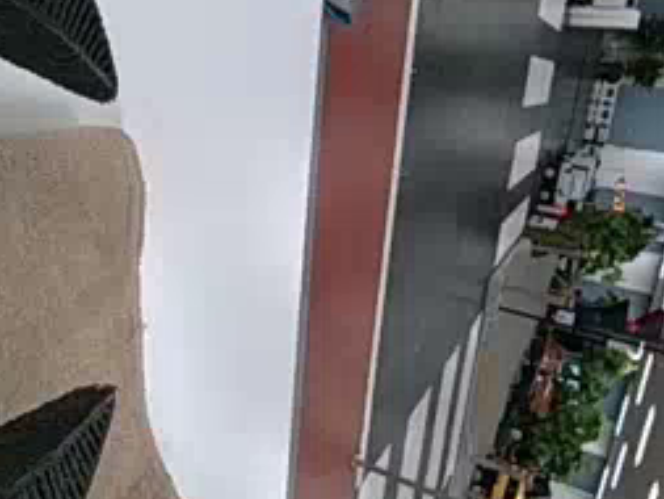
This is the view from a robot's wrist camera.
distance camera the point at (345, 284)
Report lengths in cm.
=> roughly 288.0 cm
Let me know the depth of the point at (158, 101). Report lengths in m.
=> roughly 0.355 m
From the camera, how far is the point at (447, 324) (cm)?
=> roughly 496.8 cm
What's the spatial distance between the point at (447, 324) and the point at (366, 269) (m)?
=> roughly 2.144 m
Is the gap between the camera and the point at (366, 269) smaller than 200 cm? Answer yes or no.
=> no
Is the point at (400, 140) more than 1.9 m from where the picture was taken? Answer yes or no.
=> yes
